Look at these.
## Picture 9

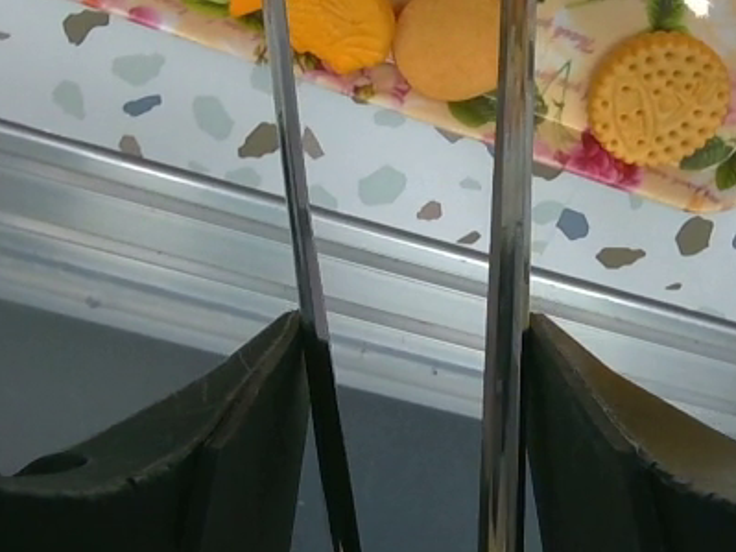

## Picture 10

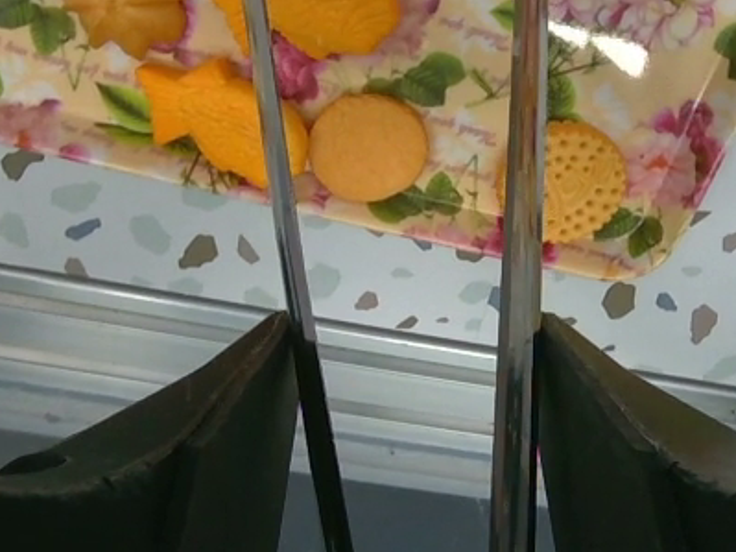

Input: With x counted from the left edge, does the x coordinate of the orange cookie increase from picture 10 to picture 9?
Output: yes
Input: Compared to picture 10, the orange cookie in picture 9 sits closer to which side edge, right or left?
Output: right
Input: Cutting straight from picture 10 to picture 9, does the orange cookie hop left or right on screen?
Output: right
